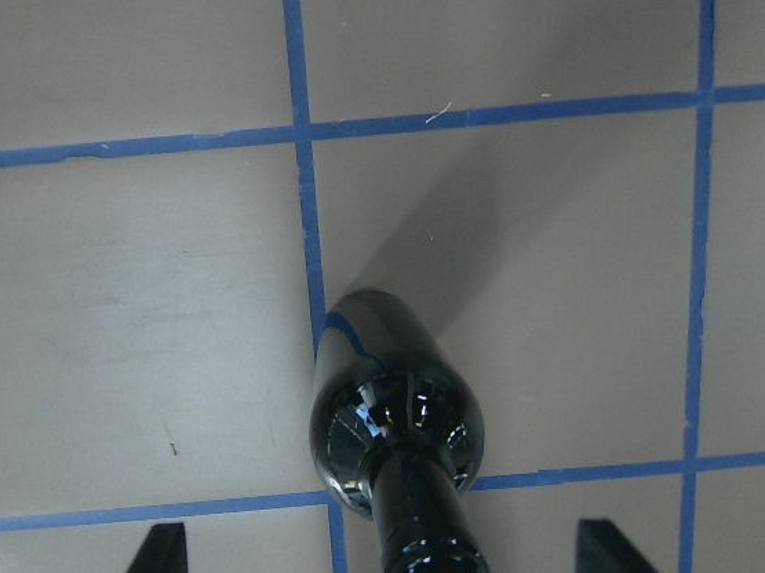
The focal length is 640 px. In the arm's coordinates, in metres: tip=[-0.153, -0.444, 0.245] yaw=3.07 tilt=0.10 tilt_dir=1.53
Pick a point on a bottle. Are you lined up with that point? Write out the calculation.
Bottle: at (396, 431)
Where the gripper would land: (359, 412)
Offset right in the picture ≈ 0.012 m
Offset up in the picture ≈ -0.004 m
Picture right, in the arm's axes = (cos(yaw), sin(yaw)) = (cos(3.07), sin(3.07)) = (-0.997, 0.072)
Picture up, in the arm's axes = (-sin(yaw), cos(yaw)) = (-0.072, -0.997)
Move = offset right * picture right + offset up * picture up = 0.012 * (-0.997, 0.072) + (-0.004) * (-0.072, -0.997) = (-0.012, 0.005) m
New position = tip + move = (-0.153, -0.444) + (-0.012, 0.005) = (-0.165, -0.439) m
Distance to move = sqrt((-0.012)^2 + 0.005^2) = 0.013 m
Lined up (within 0.02 m)? 0.013 < 0.02, so yes
